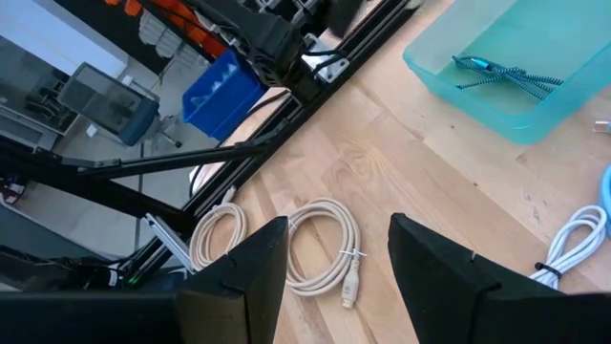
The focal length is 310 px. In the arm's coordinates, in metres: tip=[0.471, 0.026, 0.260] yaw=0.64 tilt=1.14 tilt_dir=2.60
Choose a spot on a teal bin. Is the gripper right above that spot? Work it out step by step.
Teal bin: at (544, 36)
Where the gripper would land: (508, 329)
Error right in the image ≈ 0.147 m
Error up in the image ≈ 0.297 m
Image right, in the arm's axes = (cos(yaw), sin(yaw)) = (cos(0.64), sin(0.64)) = (0.802, 0.597)
Image up, in the arm's axes = (-sin(yaw), cos(yaw)) = (-0.597, 0.802)
Move = error right × image right + error up × image up = 0.147 × (0.802, 0.597) + 0.297 × (-0.597, 0.802) = (-0.059, 0.326) m
Goal = tip + move = (0.471, 0.026) + (-0.059, 0.326) = (0.412, 0.352) m
Distance to move = √((-0.059)² + 0.326²) = 0.331 m
Lined up (within 0.02 m)? 0.331 ≥ 0.02, so no
